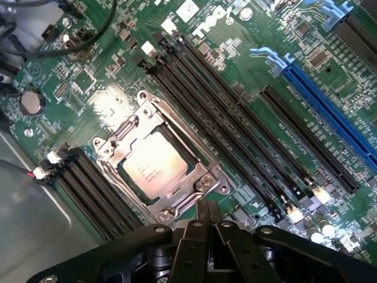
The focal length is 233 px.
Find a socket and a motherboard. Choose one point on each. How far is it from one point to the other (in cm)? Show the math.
Socket: at (159, 168), depth ≈ 17.7 cm
Motherboard: at (259, 71), depth ≈ 16.1 cm
Difference across the image ≈ 10.0 cm
Depth difference = 17.7 - 16.1 = 1.6 cm
Distance = √(difference across the image² + depth difference²) = √(10.0² + 1.6²) = 10.1 cm
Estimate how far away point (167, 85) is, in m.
0.171
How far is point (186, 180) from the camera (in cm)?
17.4
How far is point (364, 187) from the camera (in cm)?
15.5
